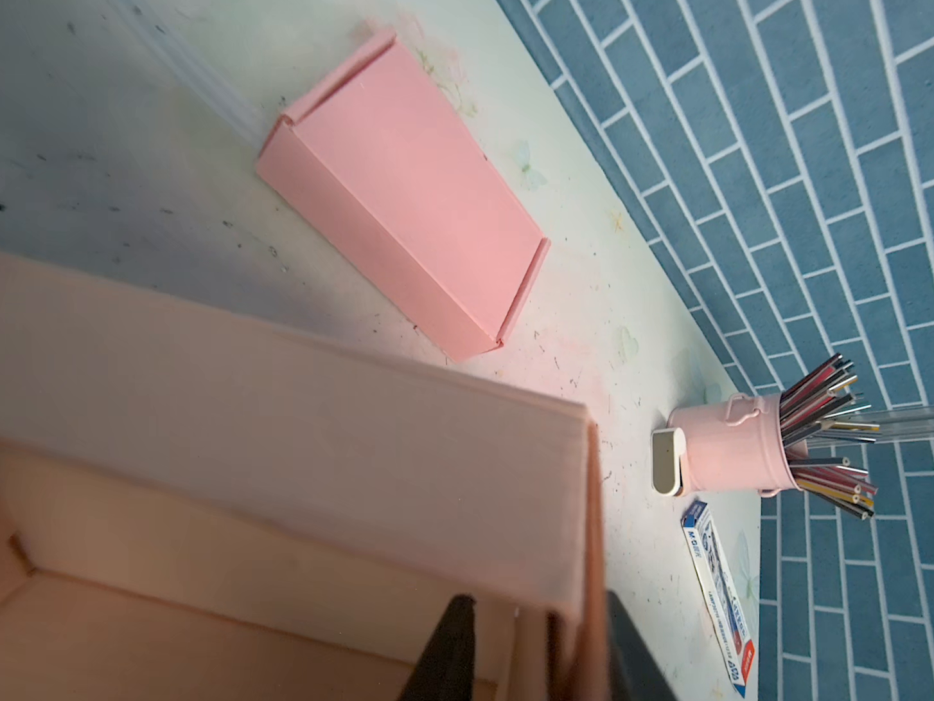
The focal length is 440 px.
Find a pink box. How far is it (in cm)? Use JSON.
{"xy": [375, 160], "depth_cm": 22.6}
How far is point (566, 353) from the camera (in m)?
0.386
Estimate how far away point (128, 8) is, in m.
0.197
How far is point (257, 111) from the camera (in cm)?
23.0
